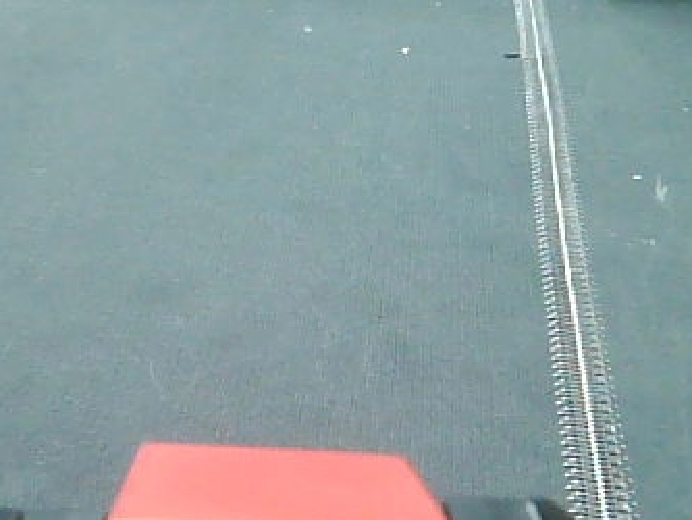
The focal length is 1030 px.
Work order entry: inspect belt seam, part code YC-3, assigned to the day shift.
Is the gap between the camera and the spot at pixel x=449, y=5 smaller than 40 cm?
no
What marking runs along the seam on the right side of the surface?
Rows of short, pale stitches run along both sides of a white line.
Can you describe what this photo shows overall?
The photo looks over a flat, grey-green fabric-like surface with a few small specks on it. A stitched seam with a pale line along its middle runs down the right side. A red object is partly visible at the bottom edge, with dark parts beside it.
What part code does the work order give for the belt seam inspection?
The work order gives the part code YC-3.
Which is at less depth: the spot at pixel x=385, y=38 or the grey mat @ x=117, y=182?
the grey mat @ x=117, y=182
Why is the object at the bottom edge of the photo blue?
It isn't blue; it's red.
